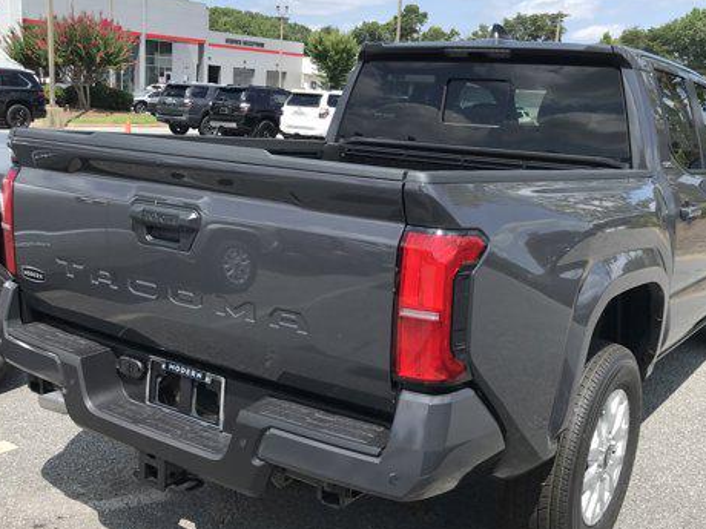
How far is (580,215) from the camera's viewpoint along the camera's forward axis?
8.89 feet

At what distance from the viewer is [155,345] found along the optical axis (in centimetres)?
282

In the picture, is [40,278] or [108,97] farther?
[108,97]

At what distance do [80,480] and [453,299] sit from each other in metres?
2.30

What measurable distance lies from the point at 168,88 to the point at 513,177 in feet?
95.9

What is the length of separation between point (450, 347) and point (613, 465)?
55.0 inches

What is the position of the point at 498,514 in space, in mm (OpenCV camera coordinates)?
(531, 916, 2960)

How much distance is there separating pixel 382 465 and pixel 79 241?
4.58 feet

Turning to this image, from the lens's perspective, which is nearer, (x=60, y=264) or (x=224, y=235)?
(x=224, y=235)

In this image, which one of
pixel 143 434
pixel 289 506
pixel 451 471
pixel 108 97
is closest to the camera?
pixel 451 471

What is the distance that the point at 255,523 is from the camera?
3.36 m

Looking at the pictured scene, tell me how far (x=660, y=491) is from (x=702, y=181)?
1.55 metres

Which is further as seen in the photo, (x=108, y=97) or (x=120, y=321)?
(x=108, y=97)

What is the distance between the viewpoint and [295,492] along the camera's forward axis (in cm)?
363

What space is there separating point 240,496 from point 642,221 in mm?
2041

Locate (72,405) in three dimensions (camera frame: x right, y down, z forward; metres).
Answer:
(-0.96, 0.49, 2.86)

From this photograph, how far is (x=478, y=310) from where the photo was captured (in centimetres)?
222

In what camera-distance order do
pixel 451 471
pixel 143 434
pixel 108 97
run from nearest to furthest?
pixel 451 471 < pixel 143 434 < pixel 108 97

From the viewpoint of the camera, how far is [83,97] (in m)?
38.0

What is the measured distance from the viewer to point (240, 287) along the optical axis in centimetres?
246

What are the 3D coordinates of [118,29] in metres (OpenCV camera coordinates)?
(-10.67, -10.73, 38.33)

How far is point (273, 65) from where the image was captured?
7284 cm

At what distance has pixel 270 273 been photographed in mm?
2395
